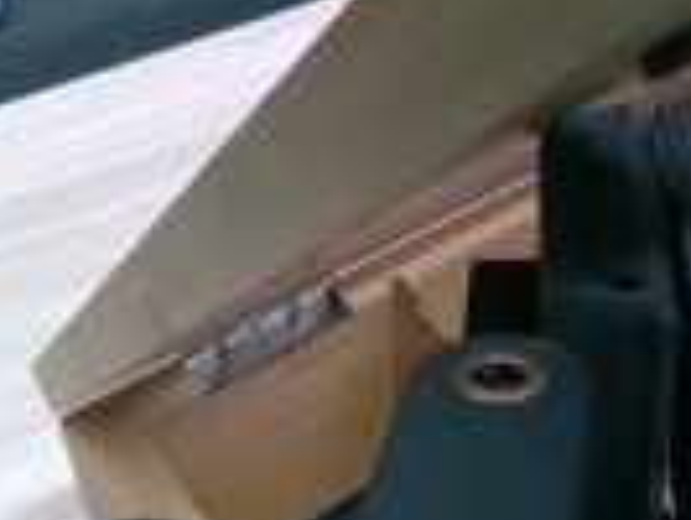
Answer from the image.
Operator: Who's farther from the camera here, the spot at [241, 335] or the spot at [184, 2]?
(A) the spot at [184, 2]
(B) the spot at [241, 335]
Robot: A
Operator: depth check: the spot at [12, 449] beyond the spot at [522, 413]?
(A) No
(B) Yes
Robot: B
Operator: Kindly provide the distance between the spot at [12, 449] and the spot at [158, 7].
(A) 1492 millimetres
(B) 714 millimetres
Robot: A
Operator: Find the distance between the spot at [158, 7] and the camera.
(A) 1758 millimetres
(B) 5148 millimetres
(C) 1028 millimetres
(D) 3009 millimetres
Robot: A
